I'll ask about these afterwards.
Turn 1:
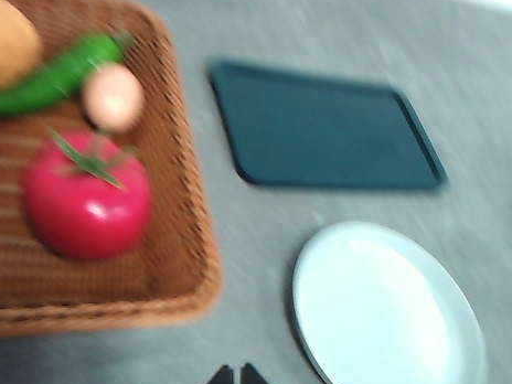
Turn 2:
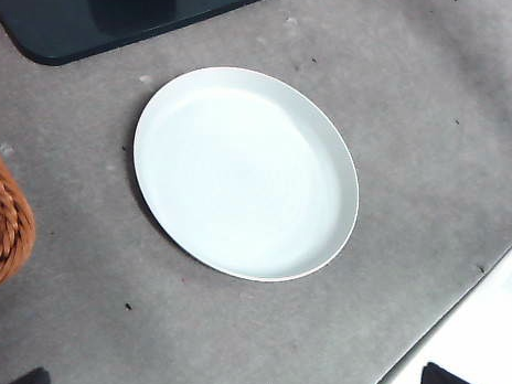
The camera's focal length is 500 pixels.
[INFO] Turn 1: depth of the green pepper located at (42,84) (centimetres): 37.9
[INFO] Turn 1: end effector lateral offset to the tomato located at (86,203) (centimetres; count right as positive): -9.0
